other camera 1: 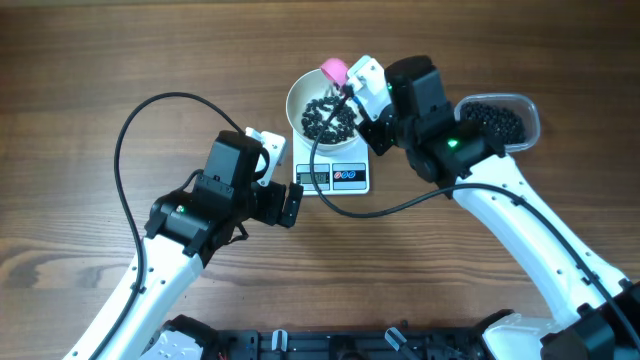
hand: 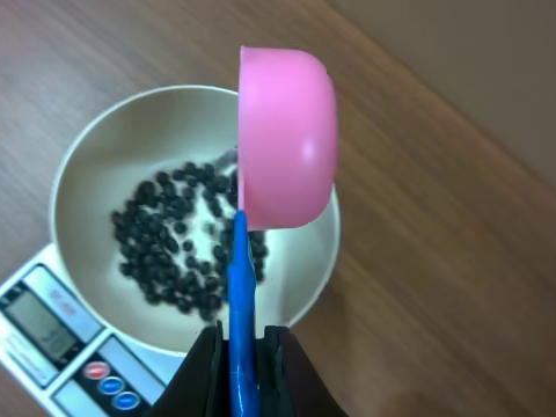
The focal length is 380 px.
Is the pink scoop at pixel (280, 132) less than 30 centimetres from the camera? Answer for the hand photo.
yep
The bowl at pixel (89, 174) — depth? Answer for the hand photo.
~22.5 centimetres
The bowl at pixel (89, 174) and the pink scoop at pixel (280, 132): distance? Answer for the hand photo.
~15.6 centimetres
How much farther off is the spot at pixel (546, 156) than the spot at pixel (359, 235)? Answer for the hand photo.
~6.7 centimetres
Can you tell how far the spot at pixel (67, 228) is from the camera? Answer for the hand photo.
~20.3 centimetres
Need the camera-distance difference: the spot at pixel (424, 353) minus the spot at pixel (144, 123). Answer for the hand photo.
~8.9 centimetres
